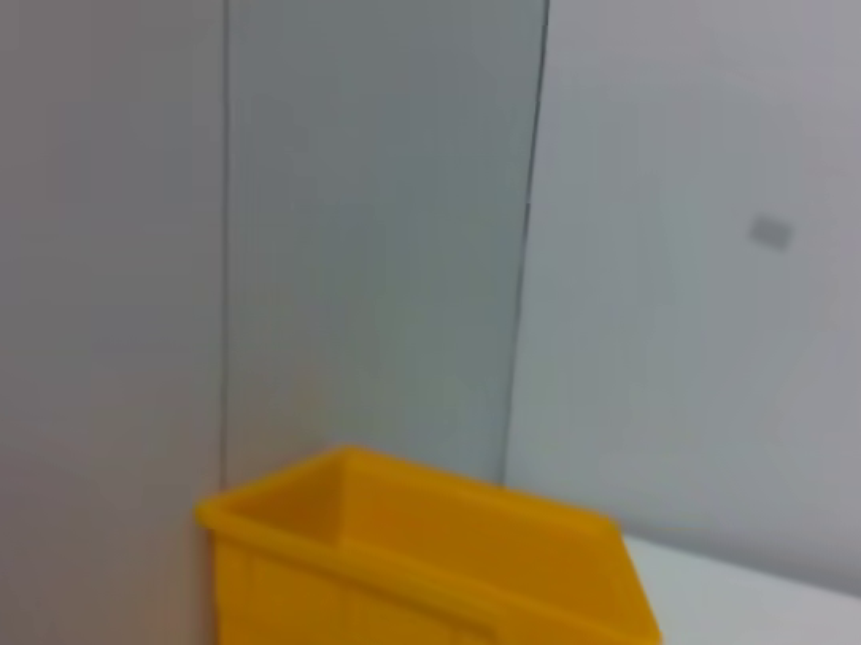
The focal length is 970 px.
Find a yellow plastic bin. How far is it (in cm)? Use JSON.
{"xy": [418, 615], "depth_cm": 44.7}
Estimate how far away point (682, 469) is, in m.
0.82
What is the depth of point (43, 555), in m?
0.43
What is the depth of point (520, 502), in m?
0.55
